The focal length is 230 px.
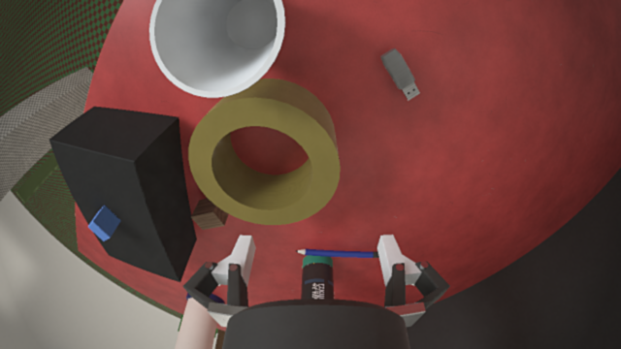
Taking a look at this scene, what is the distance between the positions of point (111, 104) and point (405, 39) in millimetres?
284

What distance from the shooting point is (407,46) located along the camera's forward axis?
15.0 cm

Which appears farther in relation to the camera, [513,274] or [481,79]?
[513,274]

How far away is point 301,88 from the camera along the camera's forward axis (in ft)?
0.558

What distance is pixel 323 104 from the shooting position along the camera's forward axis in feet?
0.601

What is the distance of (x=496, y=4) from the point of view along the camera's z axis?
4.48 inches

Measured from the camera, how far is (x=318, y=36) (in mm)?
150

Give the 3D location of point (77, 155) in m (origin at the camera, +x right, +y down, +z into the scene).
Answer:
(-0.197, -0.016, 0.127)

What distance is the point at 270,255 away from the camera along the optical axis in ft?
1.037

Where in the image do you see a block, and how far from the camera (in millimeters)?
[209,214], 228 millimeters

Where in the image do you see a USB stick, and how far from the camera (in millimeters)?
(400, 73), 157 millimeters

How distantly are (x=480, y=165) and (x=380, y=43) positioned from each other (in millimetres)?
175

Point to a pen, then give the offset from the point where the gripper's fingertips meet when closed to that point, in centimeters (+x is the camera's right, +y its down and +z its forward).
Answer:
[339, 253], offset (3.4, 6.2, 15.7)

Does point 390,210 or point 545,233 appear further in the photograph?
point 545,233

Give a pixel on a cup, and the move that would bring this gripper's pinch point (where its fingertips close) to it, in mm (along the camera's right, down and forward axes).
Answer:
(215, 43), offset (-66, -130, -11)

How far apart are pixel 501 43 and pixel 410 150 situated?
0.456ft

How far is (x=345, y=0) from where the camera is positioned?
0.434ft

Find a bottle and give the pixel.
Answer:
(317, 277)

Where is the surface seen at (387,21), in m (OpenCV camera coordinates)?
(0.056, -0.112, 0.140)

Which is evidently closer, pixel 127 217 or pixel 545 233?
pixel 127 217

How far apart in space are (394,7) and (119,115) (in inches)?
10.13

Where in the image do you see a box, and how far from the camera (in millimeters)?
[131, 184], 144 millimeters

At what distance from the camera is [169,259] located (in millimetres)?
209
